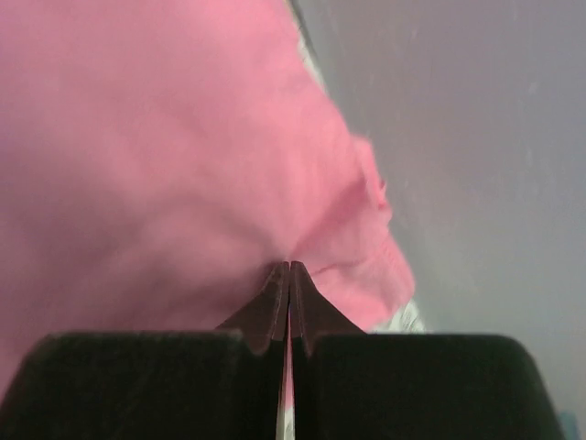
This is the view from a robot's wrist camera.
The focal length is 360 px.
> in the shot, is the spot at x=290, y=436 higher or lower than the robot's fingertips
Lower.
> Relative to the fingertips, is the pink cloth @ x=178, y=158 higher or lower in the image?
Higher.
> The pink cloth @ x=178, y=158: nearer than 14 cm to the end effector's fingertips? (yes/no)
Yes.
